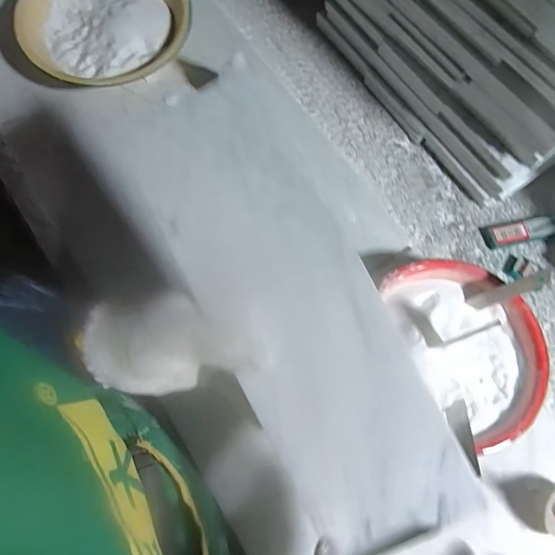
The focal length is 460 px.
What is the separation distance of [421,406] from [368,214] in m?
0.27

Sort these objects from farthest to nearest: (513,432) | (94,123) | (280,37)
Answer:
(280,37)
(94,123)
(513,432)

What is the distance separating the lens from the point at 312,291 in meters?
0.28

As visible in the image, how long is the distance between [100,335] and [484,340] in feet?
1.09

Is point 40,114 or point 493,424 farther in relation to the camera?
point 40,114

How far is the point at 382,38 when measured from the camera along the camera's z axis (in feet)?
1.70

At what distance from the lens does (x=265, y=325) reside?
0.28 m

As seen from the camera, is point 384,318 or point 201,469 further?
point 201,469

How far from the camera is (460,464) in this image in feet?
0.91

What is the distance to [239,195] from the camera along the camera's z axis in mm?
283

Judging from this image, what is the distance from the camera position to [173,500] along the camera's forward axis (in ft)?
1.11

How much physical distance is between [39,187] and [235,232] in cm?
31.9

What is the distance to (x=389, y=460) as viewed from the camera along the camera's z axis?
11.10 inches

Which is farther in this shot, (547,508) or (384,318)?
(547,508)

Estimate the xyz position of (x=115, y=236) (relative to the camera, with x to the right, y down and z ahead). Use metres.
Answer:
(-0.172, -0.043, 0.483)

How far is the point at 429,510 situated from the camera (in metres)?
0.28

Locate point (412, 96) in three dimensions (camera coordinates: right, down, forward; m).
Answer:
(0.151, -0.203, 0.522)

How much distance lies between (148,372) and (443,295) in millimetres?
283

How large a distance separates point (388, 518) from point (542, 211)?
40.3 centimetres

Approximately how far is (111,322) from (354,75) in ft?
1.42

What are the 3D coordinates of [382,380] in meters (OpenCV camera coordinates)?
(0.062, 0.061, 0.276)

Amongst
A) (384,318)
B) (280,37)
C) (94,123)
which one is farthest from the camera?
(280,37)

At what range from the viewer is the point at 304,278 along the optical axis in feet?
0.91
